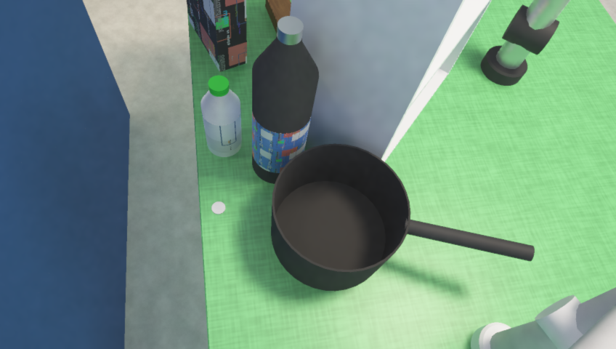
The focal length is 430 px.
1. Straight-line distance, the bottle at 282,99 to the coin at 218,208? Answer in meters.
about 0.250 m
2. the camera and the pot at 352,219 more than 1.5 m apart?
no
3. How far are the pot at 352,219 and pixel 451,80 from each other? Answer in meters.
about 0.405 m
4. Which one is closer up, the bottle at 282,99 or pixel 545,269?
the bottle at 282,99
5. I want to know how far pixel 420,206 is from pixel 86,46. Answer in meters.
about 1.135 m
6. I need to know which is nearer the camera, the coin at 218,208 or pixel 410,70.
pixel 410,70
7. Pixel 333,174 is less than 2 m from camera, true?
yes
